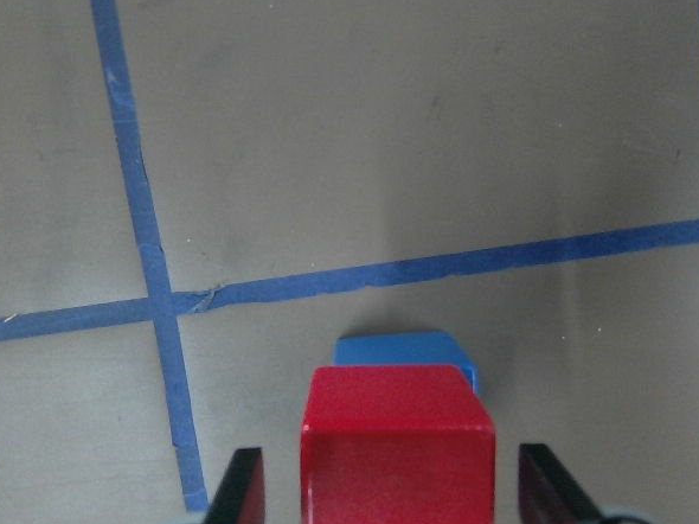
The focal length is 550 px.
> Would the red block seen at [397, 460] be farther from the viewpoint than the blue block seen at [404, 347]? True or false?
False
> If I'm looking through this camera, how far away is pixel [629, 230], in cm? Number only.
22.8
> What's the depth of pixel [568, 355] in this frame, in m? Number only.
0.234
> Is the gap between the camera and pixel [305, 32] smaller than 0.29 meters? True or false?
True
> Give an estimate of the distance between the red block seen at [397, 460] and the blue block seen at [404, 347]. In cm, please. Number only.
7.6
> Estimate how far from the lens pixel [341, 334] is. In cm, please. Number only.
23.4
